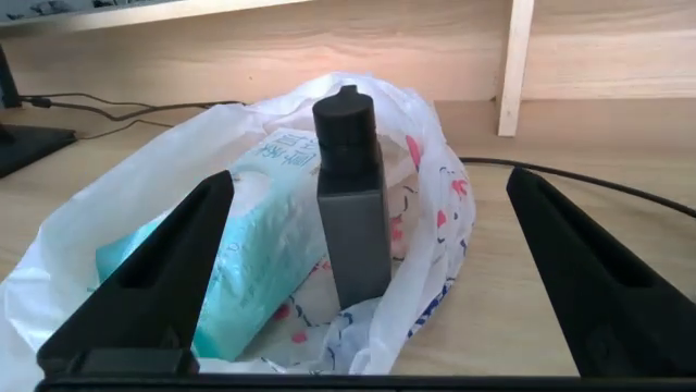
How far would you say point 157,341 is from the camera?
2.83 inches

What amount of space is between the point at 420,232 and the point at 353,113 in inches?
3.37

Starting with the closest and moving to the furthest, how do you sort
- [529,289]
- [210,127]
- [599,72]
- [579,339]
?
[579,339] → [529,289] → [210,127] → [599,72]

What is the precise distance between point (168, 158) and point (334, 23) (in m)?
0.312

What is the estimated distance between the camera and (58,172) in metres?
0.478

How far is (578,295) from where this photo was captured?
0.283ft

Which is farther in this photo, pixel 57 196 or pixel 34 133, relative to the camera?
pixel 34 133

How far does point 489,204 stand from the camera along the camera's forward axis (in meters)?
0.296

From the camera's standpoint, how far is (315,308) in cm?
23.8

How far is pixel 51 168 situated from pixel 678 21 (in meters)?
0.779

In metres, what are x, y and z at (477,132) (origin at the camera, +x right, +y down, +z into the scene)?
(0.148, -0.072, 0.401)

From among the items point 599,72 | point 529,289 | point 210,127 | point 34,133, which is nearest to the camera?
point 529,289

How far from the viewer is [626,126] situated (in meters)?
0.369

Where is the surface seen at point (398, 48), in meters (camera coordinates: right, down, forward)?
(0.066, -0.191, 0.457)

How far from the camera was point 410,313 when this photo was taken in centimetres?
17.7

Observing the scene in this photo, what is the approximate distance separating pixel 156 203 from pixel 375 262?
0.144 metres

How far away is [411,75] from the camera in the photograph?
47.4cm

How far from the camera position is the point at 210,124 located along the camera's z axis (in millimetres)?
288

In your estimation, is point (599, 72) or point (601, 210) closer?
point (601, 210)

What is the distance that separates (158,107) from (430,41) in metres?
0.469

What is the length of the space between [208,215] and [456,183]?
181 mm

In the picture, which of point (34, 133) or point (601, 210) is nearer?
point (601, 210)

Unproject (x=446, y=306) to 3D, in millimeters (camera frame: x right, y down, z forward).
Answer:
(63, 70, 225)
